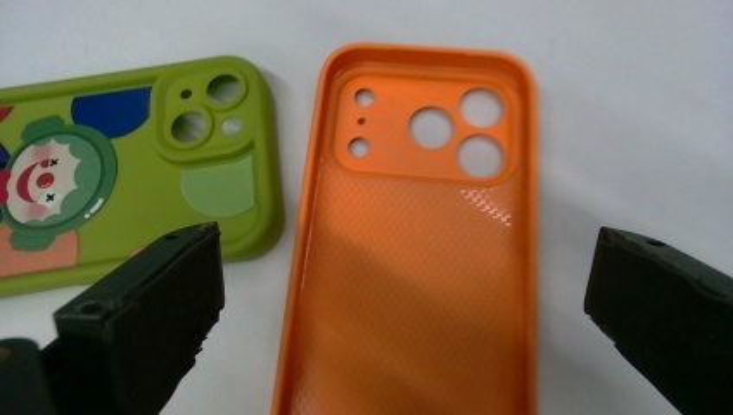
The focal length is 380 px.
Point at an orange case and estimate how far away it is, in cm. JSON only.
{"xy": [415, 251], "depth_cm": 12.5}
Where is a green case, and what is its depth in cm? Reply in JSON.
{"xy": [130, 173], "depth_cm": 12.8}
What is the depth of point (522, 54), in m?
0.143
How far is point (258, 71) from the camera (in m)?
0.134
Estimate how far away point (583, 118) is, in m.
0.134
